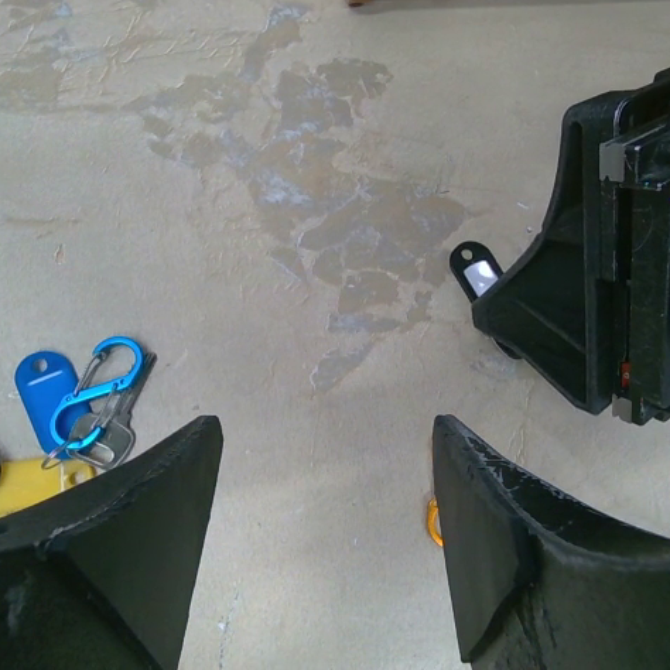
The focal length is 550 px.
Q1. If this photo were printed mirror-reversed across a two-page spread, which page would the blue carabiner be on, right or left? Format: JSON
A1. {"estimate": "right"}

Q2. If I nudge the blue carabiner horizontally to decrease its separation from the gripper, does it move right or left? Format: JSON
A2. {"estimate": "right"}

